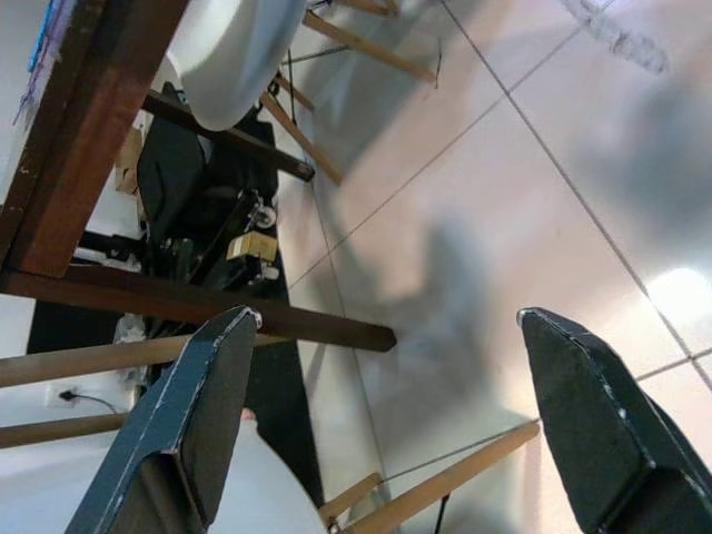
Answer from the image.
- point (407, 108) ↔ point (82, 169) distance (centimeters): 85
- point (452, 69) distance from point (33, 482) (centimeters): 104
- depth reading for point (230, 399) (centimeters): 9
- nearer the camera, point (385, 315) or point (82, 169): point (82, 169)
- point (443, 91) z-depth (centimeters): 105
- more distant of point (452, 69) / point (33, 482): point (452, 69)
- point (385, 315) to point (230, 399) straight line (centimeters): 94
